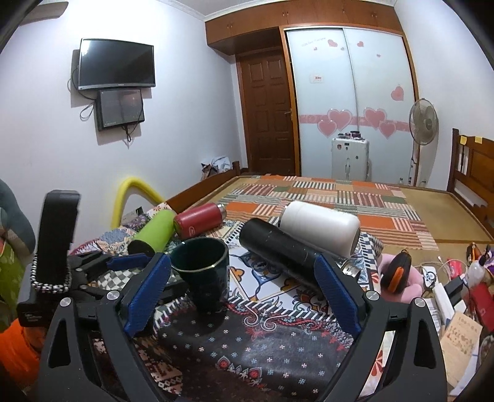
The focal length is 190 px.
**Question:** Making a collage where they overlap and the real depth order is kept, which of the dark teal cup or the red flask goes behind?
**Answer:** The red flask.

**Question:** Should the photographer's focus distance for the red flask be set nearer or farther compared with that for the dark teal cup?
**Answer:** Farther.

